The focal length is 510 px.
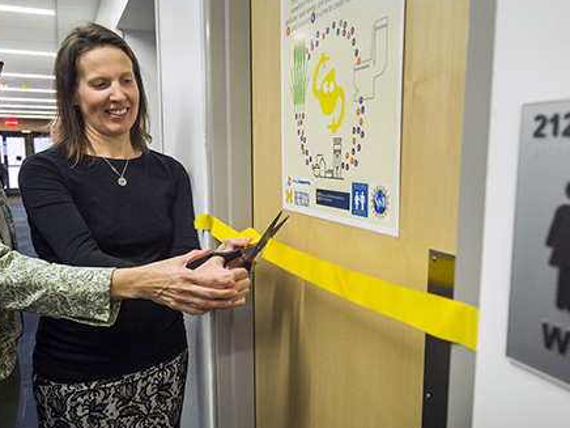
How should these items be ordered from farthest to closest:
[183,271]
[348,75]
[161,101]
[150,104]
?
[150,104] > [161,101] > [183,271] > [348,75]

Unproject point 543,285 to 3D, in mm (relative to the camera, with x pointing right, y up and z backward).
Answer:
(233, -65, -440)

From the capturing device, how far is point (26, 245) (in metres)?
6.94

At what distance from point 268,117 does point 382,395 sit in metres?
0.69

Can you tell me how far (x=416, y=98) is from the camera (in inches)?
27.5

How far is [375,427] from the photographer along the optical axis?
84 centimetres

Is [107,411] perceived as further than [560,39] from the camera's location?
Yes

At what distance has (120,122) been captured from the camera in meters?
1.34

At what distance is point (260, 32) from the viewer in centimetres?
124

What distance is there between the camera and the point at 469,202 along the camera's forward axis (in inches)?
21.4

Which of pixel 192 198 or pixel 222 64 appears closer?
pixel 222 64

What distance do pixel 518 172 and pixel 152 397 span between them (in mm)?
1149

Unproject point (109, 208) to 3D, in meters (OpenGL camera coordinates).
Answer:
(-0.42, 0.01, -1.26)

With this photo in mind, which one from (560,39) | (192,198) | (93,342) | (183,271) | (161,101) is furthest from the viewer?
(161,101)

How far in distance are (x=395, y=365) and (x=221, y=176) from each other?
2.36ft

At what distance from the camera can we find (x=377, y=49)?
0.78 metres

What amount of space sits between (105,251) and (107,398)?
363mm

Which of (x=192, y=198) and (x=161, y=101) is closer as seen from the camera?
(x=192, y=198)

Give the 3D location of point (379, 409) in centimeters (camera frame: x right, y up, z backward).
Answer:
(16, -33, -83)

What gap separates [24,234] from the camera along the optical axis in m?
8.10

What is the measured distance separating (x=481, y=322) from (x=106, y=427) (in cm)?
108

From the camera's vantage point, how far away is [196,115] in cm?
144

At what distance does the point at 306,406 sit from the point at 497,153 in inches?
31.0
